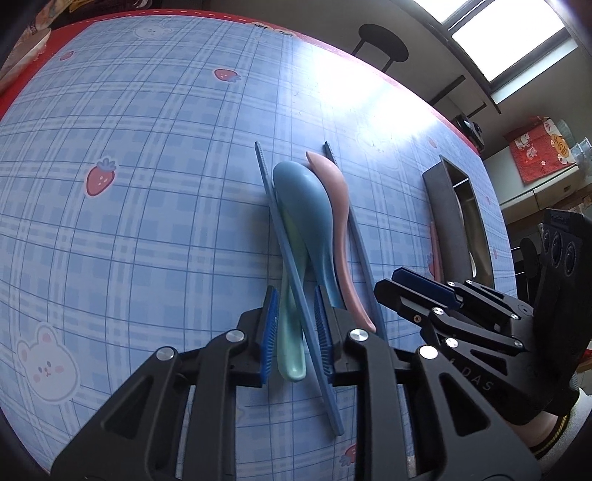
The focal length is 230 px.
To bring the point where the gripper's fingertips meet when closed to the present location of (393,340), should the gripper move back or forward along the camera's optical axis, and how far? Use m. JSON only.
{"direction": "forward", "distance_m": 0.040}

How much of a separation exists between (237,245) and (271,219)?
0.031 metres

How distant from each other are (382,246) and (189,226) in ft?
0.519

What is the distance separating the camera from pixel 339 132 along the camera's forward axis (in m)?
0.221

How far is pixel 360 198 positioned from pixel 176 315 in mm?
174

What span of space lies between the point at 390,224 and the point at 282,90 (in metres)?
0.179

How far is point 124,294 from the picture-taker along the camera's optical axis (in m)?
0.102

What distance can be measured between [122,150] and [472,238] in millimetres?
414

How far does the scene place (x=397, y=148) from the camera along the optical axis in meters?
0.265

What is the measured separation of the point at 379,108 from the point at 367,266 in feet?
0.828

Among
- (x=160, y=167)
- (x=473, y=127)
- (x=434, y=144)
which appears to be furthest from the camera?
(x=473, y=127)

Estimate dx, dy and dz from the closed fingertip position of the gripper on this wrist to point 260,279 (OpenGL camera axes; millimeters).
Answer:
(-23, 8, -11)

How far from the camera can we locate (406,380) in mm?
63

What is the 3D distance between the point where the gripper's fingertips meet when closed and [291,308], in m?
0.012

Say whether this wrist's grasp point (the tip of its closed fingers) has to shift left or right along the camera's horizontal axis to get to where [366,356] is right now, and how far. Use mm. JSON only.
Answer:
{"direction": "right", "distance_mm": 24}

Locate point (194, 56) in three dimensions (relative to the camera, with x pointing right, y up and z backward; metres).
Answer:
(-0.115, 0.205, -0.177)

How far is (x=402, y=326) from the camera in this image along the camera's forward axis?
0.179 meters

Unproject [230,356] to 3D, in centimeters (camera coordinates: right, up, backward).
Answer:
(-2.2, -4.0, -6.7)

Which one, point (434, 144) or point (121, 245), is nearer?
point (121, 245)

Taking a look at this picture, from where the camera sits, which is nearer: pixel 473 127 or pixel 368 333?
pixel 368 333

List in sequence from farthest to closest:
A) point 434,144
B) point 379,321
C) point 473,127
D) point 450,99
1. point 450,99
2. point 473,127
3. point 434,144
4. point 379,321

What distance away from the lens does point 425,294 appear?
139mm

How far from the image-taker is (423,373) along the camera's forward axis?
0.055 metres

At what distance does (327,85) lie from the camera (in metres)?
0.248

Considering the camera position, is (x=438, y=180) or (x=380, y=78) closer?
(x=438, y=180)

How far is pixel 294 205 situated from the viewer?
14.1cm

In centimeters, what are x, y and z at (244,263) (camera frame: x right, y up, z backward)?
(-3.3, -1.7, -14.0)
